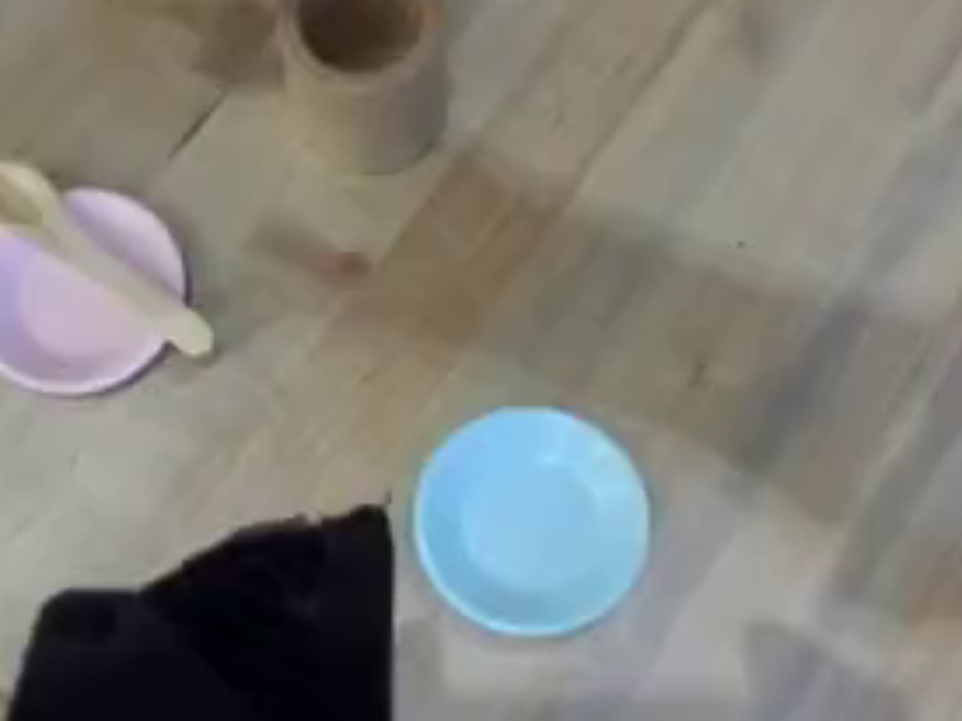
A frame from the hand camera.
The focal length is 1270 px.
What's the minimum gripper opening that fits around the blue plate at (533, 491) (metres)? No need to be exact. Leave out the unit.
0.08

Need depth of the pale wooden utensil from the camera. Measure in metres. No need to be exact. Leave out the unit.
0.47

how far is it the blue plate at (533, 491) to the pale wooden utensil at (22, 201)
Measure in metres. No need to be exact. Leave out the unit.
0.21

